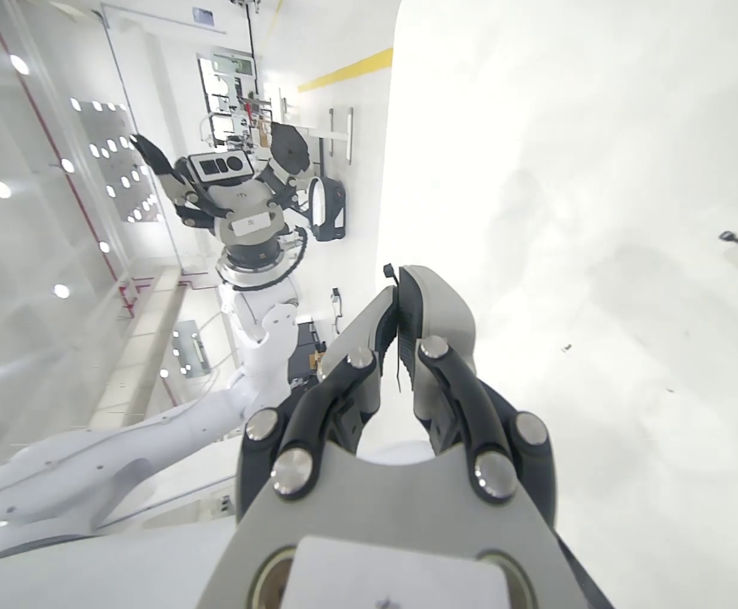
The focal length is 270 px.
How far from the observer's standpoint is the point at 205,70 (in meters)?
6.03

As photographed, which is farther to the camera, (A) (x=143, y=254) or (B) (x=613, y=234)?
(A) (x=143, y=254)

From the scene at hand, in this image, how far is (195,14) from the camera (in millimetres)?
5525

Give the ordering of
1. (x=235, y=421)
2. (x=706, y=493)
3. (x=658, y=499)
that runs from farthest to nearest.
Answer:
(x=235, y=421) → (x=658, y=499) → (x=706, y=493)

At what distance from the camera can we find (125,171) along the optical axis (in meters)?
6.61

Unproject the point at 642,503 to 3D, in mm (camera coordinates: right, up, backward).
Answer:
(230, -166, -213)

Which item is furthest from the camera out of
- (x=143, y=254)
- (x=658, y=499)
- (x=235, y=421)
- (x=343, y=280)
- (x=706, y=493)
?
(x=143, y=254)

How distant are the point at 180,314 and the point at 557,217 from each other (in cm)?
847.6

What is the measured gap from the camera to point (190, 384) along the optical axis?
7.27 meters

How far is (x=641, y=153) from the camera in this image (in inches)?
6.63

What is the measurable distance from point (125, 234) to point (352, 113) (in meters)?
7.61

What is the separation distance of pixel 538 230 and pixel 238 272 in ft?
1.14

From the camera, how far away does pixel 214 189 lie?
0.928 feet

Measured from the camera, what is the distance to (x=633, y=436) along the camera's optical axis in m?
0.21

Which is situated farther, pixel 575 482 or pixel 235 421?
pixel 235 421

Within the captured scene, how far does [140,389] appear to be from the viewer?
6.08 m

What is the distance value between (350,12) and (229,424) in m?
3.00

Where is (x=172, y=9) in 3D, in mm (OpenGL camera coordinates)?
(-3998, 6085, -5418)

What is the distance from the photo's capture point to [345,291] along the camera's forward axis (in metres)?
3.47

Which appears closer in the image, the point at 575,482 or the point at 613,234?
the point at 613,234

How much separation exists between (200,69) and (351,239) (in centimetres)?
660.8

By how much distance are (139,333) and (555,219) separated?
814.1 cm

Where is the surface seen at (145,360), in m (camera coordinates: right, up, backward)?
(-4.615, -1.107, -6.256)
